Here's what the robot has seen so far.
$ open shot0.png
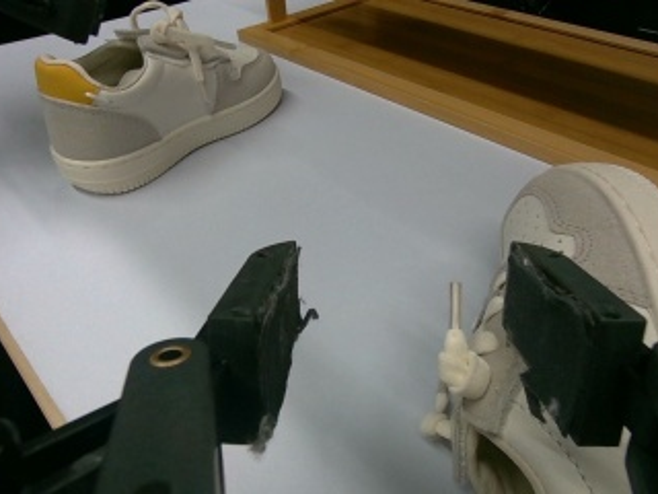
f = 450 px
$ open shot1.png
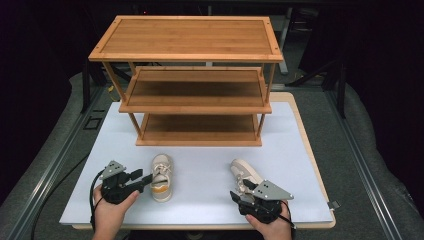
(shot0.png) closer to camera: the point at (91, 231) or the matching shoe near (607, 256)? matching shoe near (607, 256)
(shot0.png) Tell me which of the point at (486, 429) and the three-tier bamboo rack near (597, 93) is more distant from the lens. three-tier bamboo rack near (597, 93)
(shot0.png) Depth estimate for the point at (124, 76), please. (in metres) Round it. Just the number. 0.26
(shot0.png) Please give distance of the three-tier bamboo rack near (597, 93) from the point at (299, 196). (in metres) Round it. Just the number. 0.24
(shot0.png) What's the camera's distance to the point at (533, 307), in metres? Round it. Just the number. 0.08
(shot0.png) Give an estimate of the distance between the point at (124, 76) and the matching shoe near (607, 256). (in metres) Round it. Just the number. 0.26
